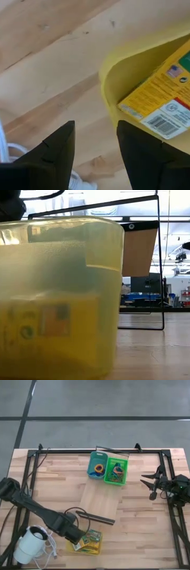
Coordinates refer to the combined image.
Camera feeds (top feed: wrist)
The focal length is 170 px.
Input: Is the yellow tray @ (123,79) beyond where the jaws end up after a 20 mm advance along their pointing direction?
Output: Yes
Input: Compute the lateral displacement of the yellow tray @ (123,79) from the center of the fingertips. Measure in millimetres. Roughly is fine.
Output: That's 26 mm to the right.
